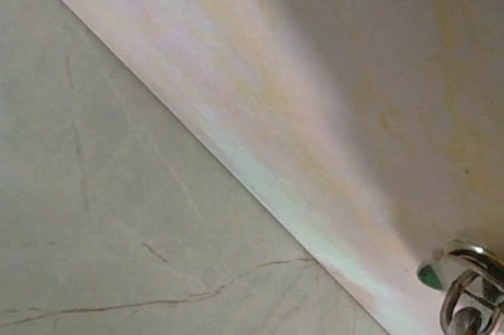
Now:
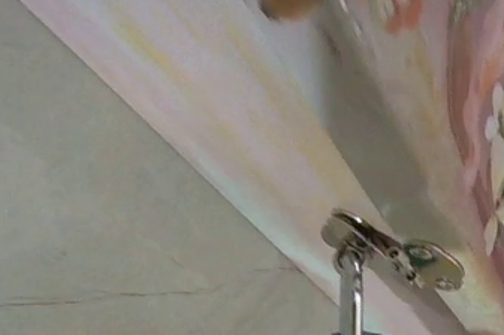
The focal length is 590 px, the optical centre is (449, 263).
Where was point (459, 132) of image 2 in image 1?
moved
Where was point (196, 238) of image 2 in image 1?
[192, 219]
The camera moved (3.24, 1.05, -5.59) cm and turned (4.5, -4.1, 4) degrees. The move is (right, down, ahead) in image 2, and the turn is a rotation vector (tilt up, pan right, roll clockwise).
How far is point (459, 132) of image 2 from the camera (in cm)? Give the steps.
In image 1: it moved, so can't triangulate
Estimated depth ~ 11.2 cm
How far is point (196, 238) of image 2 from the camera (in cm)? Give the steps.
In image 1: (192, 219)
Lens distortion: small
Without the rotation = (192, 219) rotated by (-4.5, 4.1, -4) degrees = (240, 282)
Parallax in x = 240 - 196 = 44 px
Pixels from centre = 240 - 449 = -209 px
Depth = (focal length * move right - pixels from centre * move ahead) / parallax = (590 * 3.24 - (-209) * (-5.59)) / 44 = (1911.6 - 1168.31) / 44 = 743.29 / 44 = 16.9 cm
